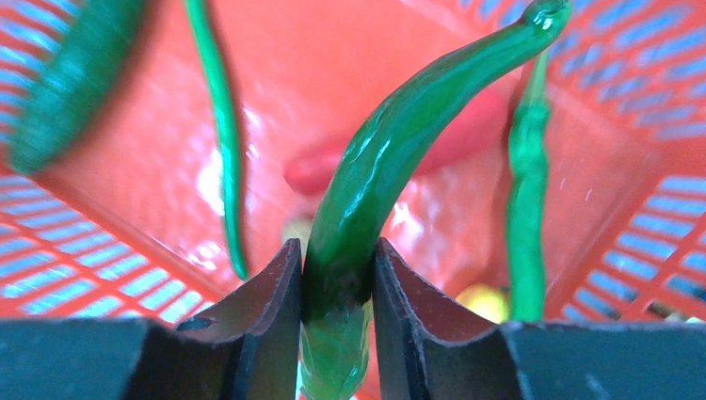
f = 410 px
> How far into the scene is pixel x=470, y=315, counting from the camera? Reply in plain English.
From the look of it, pixel x=470, y=315 is 0.080 m from the camera.
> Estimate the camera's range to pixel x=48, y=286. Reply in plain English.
The depth of pixel x=48, y=286 is 0.211 m.
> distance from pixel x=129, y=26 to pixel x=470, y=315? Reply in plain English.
A straight line from pixel x=129, y=26 to pixel x=470, y=315 would be 0.280 m long.
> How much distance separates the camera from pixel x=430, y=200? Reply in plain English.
The distance between the lens and pixel x=430, y=200 is 0.283 m.
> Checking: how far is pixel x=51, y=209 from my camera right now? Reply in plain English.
The camera depth at pixel x=51, y=209 is 0.266 m.
